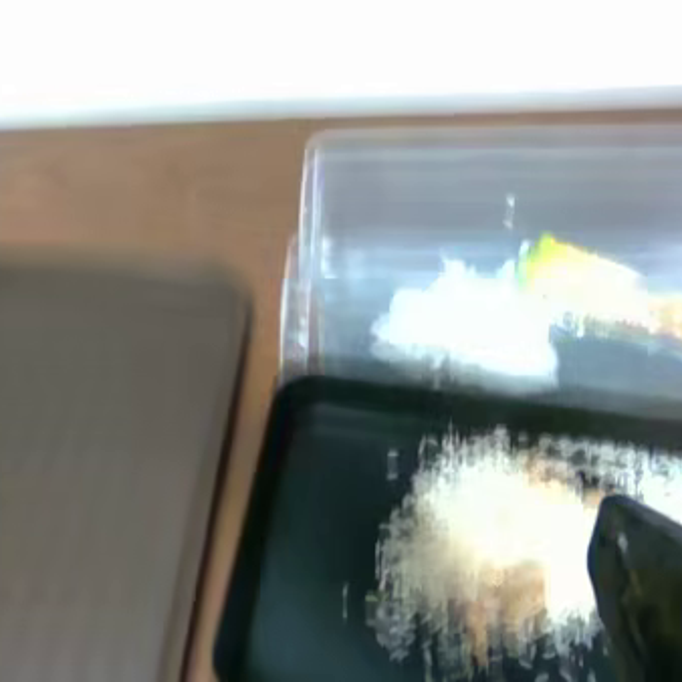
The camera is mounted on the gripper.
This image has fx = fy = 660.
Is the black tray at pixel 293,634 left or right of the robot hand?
Right

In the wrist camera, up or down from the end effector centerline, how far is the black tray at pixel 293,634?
Down 20.5 cm

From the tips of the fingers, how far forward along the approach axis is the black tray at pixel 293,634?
15.5 cm

